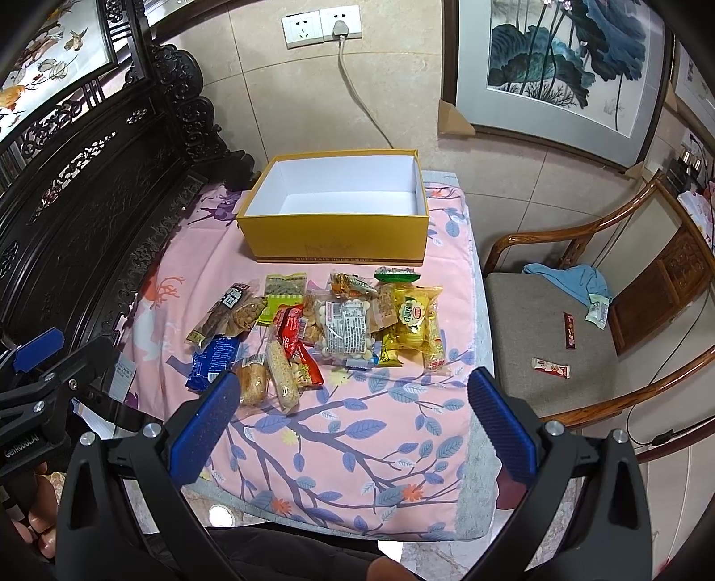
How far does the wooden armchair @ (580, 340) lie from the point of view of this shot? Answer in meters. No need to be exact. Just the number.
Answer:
0.60
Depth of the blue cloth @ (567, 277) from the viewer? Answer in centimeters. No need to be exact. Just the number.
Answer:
71
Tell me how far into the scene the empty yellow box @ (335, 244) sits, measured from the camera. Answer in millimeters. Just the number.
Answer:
464
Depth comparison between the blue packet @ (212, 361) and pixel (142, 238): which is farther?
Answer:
pixel (142, 238)
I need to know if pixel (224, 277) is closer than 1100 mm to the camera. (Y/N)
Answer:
Y
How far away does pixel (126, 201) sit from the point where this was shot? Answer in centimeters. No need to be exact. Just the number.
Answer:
43
